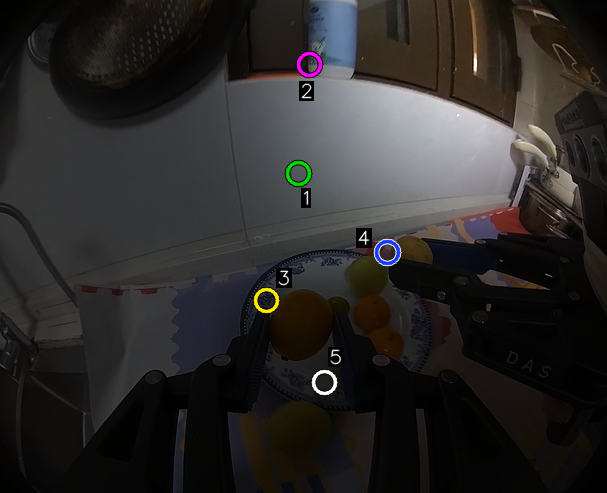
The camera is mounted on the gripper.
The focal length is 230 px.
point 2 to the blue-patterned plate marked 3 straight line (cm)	29.7
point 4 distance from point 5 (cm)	22.5
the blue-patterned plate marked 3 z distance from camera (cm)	27.2
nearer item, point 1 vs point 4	point 1
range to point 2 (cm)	21.3
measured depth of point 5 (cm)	19.7
